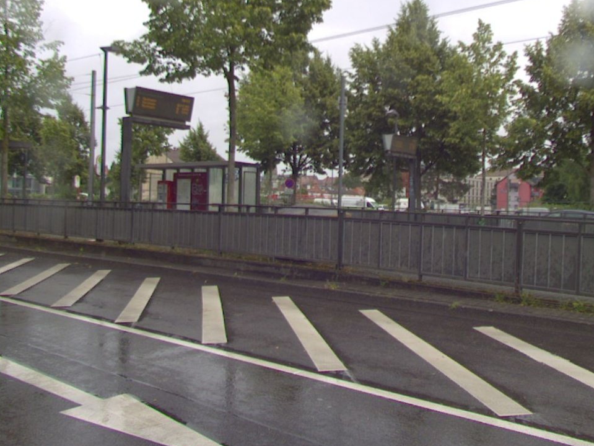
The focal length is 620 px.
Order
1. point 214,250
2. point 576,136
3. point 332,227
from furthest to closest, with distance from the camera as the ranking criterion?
point 576,136
point 214,250
point 332,227

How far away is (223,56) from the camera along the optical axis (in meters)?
10.9

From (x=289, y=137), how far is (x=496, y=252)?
1979cm

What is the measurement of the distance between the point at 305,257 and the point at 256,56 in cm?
367

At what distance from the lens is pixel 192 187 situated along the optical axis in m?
31.3

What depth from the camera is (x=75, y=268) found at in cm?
1278

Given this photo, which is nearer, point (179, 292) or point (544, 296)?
point (544, 296)

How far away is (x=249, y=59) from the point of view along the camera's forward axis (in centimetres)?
1084

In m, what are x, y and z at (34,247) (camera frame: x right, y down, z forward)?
(-6.62, 0.60, 15.88)

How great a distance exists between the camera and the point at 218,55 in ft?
35.3

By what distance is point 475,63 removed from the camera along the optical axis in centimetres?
2063

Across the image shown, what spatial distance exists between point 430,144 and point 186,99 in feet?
76.2

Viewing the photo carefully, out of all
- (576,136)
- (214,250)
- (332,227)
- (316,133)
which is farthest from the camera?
(316,133)

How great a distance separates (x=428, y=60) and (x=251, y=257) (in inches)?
943

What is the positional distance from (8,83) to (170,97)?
607cm

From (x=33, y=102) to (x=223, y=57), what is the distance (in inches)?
387

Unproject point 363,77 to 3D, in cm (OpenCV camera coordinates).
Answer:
(373, -783, 3393)

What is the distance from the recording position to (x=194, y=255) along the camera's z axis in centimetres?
1195

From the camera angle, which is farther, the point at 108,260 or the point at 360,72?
the point at 360,72

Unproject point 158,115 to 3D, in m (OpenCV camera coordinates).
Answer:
(-3.20, -2.42, 14.31)

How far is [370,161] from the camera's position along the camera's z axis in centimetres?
3758

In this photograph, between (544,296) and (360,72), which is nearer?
(544,296)

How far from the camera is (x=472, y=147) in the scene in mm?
31815
